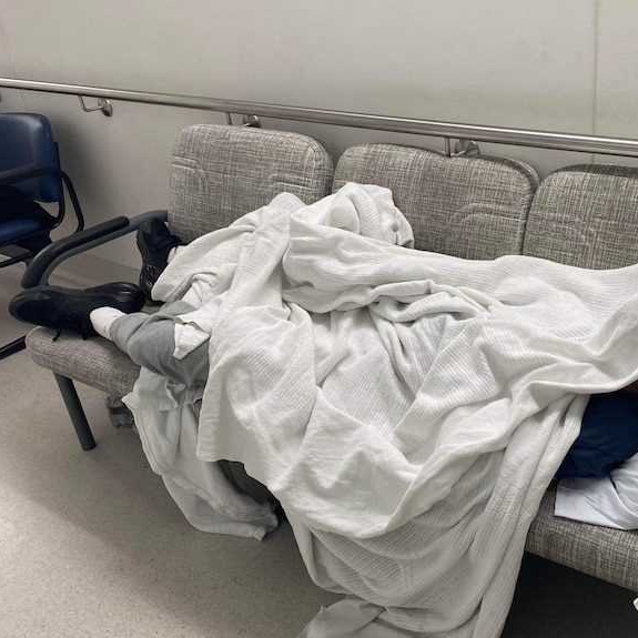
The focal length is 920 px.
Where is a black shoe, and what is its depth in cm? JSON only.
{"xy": [74, 304], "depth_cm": 199.7}
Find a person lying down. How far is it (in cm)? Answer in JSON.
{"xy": [605, 419], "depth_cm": 149.5}
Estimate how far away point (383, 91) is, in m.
2.102
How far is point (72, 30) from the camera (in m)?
2.662
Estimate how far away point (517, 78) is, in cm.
189.2
